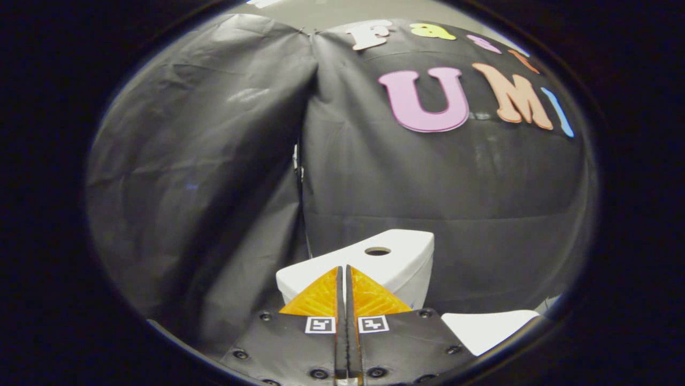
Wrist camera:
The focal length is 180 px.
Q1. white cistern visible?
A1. yes

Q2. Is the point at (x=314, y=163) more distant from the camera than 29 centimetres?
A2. yes

